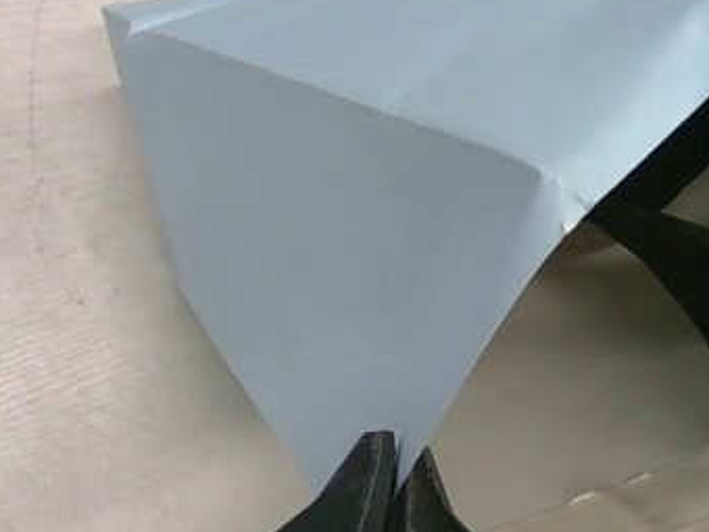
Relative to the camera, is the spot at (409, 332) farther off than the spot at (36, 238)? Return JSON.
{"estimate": false}

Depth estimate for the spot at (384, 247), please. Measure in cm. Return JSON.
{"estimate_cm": 13.7}

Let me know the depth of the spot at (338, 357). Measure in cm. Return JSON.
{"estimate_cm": 15.4}

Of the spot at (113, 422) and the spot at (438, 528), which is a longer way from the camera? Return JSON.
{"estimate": "spot at (113, 422)"}

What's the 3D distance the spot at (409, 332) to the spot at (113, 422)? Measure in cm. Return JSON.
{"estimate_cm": 24.4}

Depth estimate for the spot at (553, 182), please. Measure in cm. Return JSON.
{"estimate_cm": 10.4}

